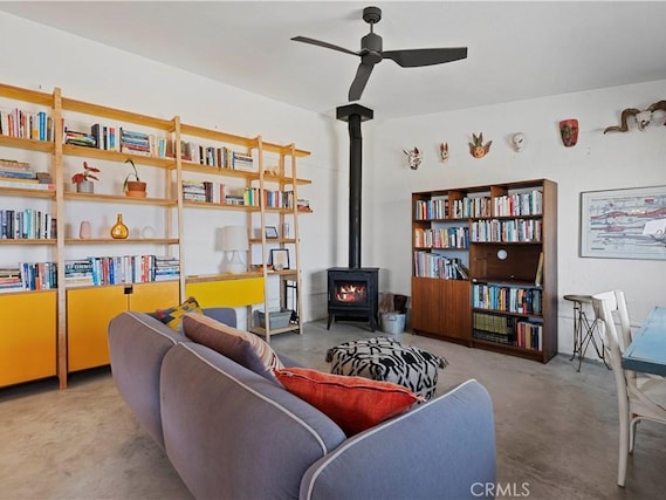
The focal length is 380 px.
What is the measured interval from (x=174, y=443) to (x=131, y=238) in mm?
2524

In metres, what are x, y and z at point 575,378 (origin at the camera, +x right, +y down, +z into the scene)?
(2.07, 1.10, 3.26)

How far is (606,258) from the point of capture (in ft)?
12.5

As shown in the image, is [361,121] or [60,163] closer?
[60,163]

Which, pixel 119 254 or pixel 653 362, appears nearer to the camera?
pixel 653 362

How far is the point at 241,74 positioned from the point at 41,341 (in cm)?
297

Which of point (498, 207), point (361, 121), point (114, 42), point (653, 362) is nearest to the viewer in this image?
point (653, 362)

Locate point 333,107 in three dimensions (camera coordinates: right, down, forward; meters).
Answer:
(0.00, -1.84, 4.95)

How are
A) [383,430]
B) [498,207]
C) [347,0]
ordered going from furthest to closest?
[498,207], [347,0], [383,430]

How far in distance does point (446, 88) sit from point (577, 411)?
3.25m

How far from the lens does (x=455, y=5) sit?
2.68 m

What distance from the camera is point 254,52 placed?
3.46 metres

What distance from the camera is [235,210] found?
14.5 feet

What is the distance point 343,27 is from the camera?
3017 mm

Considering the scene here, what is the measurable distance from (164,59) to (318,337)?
10.7ft

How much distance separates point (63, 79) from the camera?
324cm

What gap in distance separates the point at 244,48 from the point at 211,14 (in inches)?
21.0

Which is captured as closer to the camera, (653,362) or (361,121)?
(653,362)

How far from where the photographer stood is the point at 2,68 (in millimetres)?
2955

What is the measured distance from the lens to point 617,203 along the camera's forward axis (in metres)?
3.71

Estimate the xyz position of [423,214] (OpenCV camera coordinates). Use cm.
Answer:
(108, -42, 459)

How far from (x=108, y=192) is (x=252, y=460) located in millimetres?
3271

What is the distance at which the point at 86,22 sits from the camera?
3.05 metres
